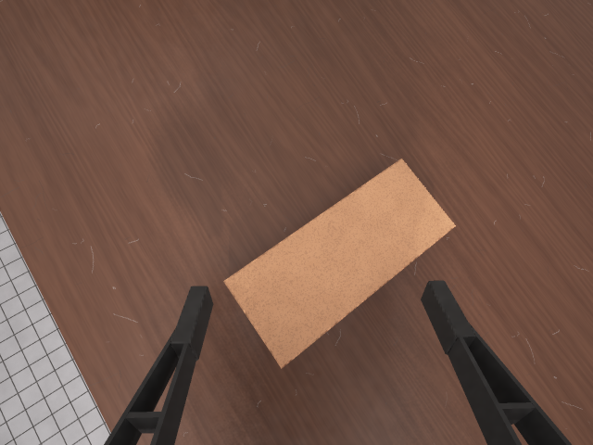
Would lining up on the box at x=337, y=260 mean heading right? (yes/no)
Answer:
Yes
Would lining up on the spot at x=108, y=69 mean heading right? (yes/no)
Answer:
No
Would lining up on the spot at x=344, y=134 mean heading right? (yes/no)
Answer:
Yes
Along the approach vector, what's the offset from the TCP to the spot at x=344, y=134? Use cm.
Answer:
Close to 10.5 cm.
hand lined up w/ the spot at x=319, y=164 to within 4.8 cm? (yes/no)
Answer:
Yes
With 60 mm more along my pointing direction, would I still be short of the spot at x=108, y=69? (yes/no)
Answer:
Yes
